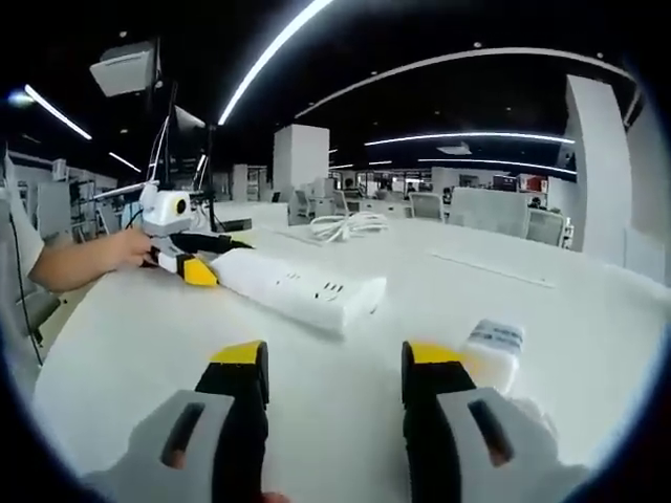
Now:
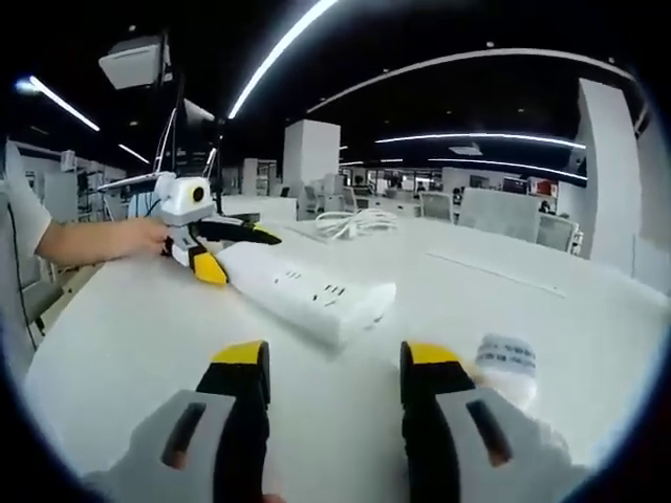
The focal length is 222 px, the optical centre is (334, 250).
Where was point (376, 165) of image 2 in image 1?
[366, 167]
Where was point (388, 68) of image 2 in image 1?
[376, 71]
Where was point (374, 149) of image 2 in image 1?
[364, 151]
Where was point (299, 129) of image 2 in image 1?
[288, 134]
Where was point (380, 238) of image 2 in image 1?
[372, 239]
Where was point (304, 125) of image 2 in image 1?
[293, 129]
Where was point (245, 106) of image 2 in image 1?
[235, 112]
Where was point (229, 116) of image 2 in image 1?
[219, 122]
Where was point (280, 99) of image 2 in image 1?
[269, 104]
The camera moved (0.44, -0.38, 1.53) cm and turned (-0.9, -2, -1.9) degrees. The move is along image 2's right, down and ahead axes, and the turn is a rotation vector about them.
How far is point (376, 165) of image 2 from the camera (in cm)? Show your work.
In image 1: (366, 167)
Lens distortion: too large to triangulate
Depth ≈ 501.2 cm
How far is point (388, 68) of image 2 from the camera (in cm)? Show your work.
In image 1: (376, 71)
Lens distortion: too large to triangulate
Depth ≈ 225.1 cm
